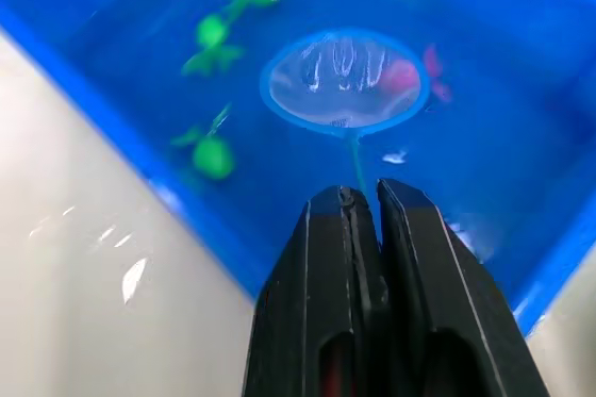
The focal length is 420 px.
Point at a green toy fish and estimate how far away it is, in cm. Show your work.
Position in the image: (218, 54)
Endpoints: (186, 74), (229, 31)
Size in the image = sqrt((229 - 186)^2 + (74 - 31)^2) = 61 px
Physical size: about 3.6 cm
Distance = focal length * physical size / size in the image = 420 * 3.6 / 61 = 24.8 cm
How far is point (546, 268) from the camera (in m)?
0.13
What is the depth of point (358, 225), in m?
0.07
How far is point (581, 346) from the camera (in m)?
0.18
